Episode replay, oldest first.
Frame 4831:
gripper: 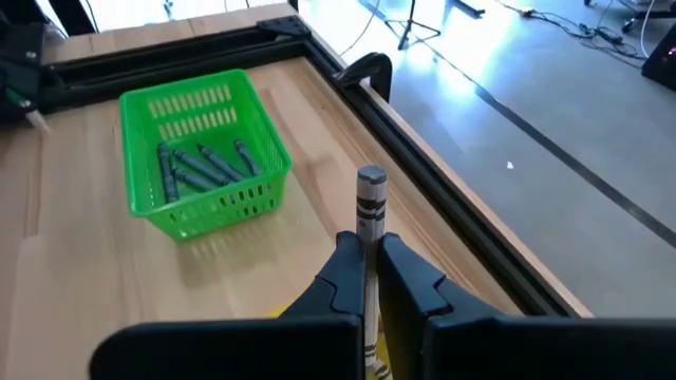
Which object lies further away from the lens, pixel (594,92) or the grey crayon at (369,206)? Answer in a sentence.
Between the grey crayon at (369,206) and pixel (594,92), the one that lies farther from the camera is pixel (594,92).
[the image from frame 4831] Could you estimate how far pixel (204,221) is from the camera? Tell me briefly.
The distance between the lens and pixel (204,221) is 264 millimeters.
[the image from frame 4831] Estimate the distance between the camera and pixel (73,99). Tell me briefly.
Pixel (73,99) sits 374 millimeters from the camera.
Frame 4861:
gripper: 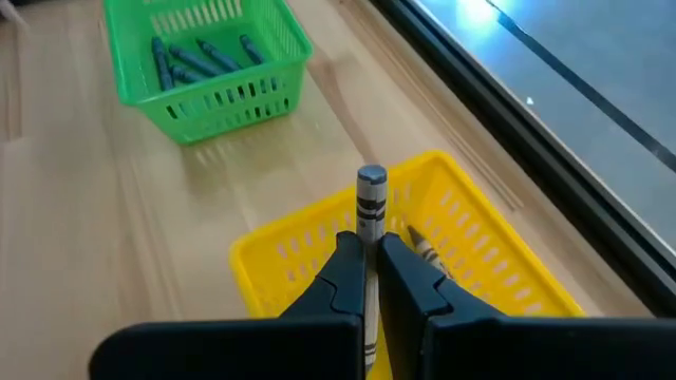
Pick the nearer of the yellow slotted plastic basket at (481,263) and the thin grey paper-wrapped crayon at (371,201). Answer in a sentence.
In this photo, of the yellow slotted plastic basket at (481,263) and the thin grey paper-wrapped crayon at (371,201), the one closer to the camera is the thin grey paper-wrapped crayon.
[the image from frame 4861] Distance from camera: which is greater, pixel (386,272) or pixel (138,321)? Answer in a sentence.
Of pixel (386,272) and pixel (138,321), the one with the larger depth is pixel (138,321).
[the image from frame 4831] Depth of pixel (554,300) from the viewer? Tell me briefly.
From the lens, pixel (554,300) is about 234 millimeters away.
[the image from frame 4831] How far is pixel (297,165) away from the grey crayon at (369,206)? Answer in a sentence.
distance from pixel (297,165) to the grey crayon at (369,206) is roughly 244 millimeters
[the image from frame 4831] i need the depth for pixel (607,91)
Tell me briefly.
The camera sees pixel (607,91) at a depth of 2056 millimeters.
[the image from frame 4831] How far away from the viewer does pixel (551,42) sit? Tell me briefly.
The z-distance from the camera to pixel (551,42) is 2436 millimeters.
